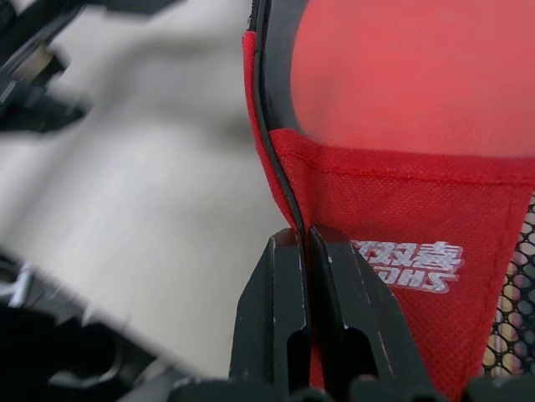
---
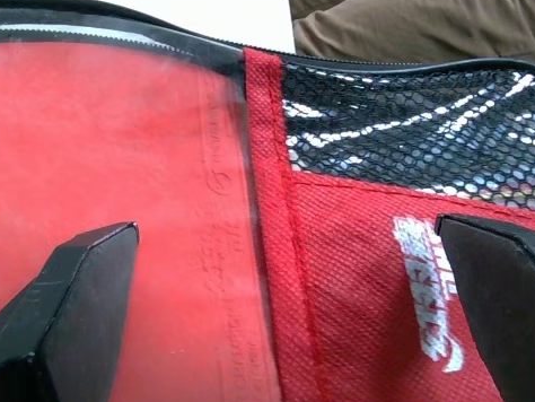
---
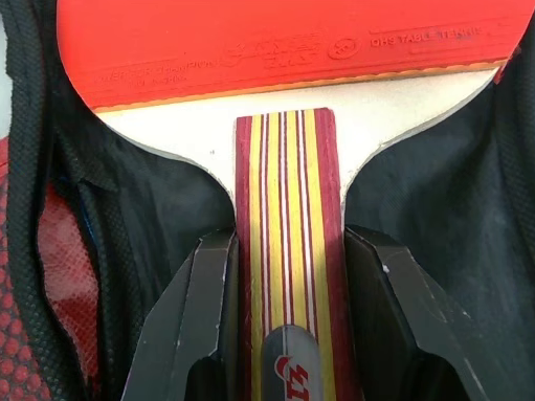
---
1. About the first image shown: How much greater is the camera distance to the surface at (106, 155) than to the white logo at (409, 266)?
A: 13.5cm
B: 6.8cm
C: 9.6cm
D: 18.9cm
A
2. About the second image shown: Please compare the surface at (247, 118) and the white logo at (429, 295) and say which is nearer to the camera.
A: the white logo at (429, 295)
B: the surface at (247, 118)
A
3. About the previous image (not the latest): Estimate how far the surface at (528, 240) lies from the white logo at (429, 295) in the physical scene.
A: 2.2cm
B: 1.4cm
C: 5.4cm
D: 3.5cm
D
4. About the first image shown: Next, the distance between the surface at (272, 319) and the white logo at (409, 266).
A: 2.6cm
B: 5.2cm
B
